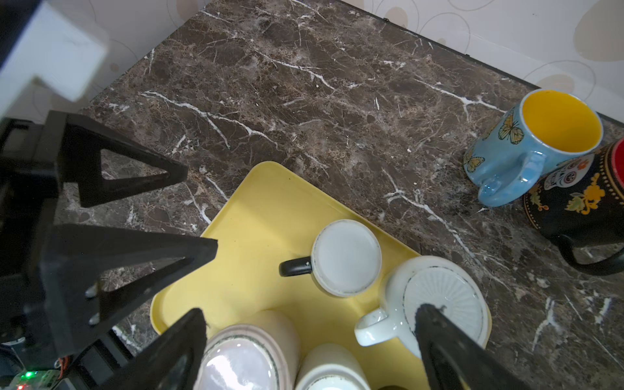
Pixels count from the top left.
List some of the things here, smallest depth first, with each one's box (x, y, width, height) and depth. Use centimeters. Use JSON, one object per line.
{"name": "white mug", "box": [193, 311, 107, 79], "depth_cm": 17.8}
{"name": "white mug", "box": [295, 343, 75, 47], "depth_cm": 20.7}
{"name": "white mug", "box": [279, 219, 103, 78], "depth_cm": 21.3}
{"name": "white mug", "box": [355, 256, 134, 102], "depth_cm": 21.4}
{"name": "blue mug", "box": [462, 89, 141, 118], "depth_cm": 29.1}
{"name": "yellow tray", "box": [150, 162, 278, 228], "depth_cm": 33.7}

